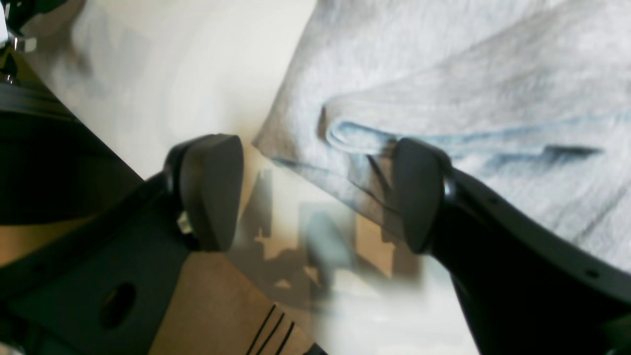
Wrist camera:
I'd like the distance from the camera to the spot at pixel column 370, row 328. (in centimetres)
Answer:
approx. 15.5 cm
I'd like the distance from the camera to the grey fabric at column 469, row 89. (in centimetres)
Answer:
approx. 12.1 cm
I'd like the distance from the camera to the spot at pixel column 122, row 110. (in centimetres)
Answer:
approx. 25.7 cm
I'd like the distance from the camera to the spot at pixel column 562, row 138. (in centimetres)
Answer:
approx. 10.7 cm
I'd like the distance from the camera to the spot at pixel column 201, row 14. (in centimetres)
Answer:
approx. 21.7 cm
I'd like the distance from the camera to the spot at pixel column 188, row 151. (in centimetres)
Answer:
approx. 7.9 cm
